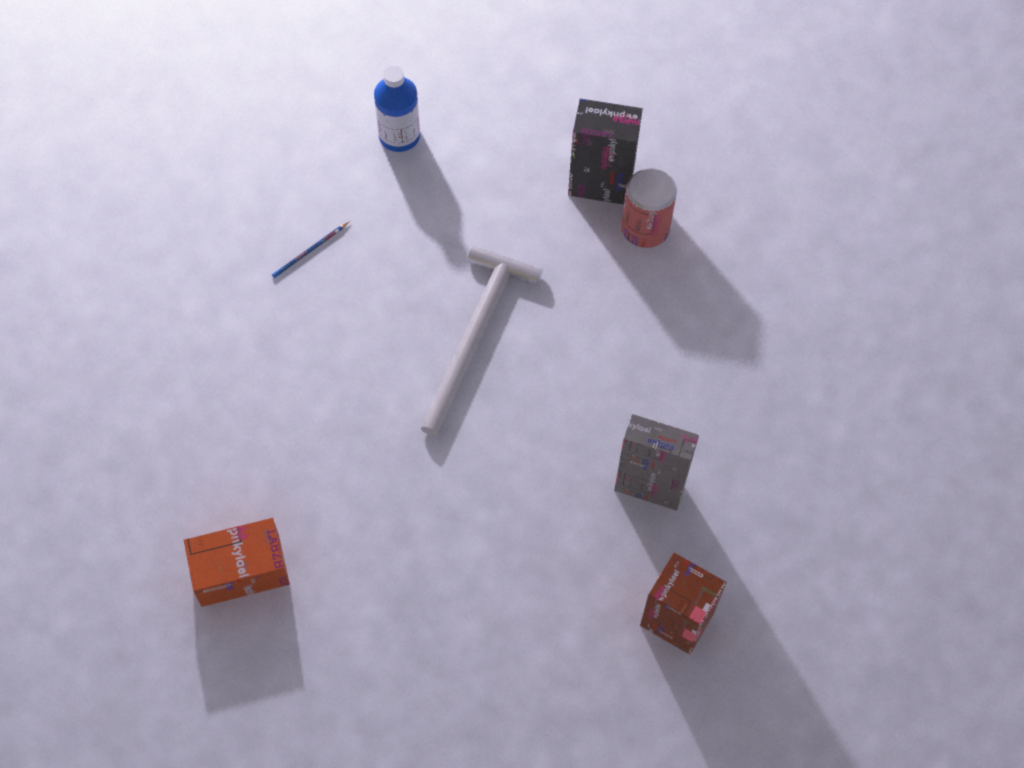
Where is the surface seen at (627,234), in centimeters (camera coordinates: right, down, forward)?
(17.4, -22.5, 228.4)

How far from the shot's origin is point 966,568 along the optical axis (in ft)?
6.78

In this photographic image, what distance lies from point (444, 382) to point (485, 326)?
0.11 metres

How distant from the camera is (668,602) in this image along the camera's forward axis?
190.7 cm

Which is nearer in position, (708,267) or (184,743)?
(184,743)

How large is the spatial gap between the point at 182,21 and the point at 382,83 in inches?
16.94

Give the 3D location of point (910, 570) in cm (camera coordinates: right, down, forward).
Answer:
(54.3, 25.4, 206.5)

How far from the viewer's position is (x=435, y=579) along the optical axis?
205.3 centimetres

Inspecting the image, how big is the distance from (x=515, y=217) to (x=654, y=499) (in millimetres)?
508

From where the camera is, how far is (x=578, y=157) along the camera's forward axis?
2.24 m

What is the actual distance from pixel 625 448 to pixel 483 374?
30.1cm

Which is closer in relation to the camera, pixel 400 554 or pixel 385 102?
pixel 400 554

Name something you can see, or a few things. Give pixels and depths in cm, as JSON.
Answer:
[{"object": "can", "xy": [648, 208], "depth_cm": 219.9}, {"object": "box", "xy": [603, 150], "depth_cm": 221.6}]

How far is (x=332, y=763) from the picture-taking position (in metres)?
1.94

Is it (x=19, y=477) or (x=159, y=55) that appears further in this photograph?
(x=159, y=55)

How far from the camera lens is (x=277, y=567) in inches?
78.36

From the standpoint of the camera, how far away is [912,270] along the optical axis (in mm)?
2282

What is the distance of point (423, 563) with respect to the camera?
2063 millimetres
